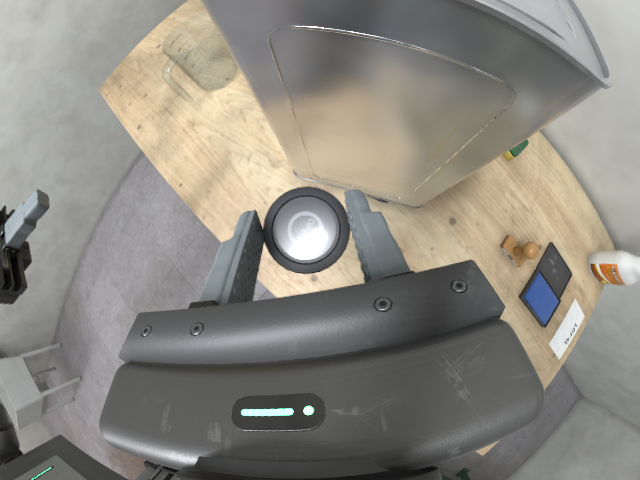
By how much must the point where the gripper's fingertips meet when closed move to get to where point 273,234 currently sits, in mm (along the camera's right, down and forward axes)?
(-18, 12, 2)

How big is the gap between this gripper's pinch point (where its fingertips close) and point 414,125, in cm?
10.5

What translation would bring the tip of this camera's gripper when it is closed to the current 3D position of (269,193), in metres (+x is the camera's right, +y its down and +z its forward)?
(-0.077, -0.065, 0.279)

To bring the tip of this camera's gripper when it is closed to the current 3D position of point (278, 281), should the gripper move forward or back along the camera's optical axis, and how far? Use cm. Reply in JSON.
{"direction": "forward", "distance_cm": 26.9}

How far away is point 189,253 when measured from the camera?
1376 millimetres

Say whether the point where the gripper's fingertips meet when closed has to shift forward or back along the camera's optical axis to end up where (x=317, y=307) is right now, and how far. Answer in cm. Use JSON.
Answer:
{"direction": "back", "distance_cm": 8.9}

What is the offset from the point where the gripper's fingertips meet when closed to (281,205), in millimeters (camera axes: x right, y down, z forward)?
(-13, -6, 1)

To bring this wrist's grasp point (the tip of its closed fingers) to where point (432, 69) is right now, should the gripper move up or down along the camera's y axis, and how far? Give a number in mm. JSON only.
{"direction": "up", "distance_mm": 73}

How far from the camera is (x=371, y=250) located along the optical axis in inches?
3.83

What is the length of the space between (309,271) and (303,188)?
50mm

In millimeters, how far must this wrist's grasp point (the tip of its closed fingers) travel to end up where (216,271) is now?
66

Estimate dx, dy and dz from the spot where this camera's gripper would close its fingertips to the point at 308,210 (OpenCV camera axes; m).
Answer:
(0.003, -0.002, 0.000)

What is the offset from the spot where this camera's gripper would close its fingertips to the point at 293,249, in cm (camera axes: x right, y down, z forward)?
(-0.6, 2.1, 0.0)

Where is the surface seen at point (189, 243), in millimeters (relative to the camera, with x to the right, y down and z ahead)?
(-772, 21, 1379)

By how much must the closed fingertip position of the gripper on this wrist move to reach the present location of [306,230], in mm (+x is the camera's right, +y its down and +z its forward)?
(2, 10, 0)

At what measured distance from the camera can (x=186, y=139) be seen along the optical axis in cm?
45.2

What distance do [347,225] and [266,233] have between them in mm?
49

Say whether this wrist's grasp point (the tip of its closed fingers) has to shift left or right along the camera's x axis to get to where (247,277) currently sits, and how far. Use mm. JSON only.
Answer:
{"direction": "left", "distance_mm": 23}

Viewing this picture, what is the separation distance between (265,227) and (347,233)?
0.163 ft

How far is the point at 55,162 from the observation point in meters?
0.854
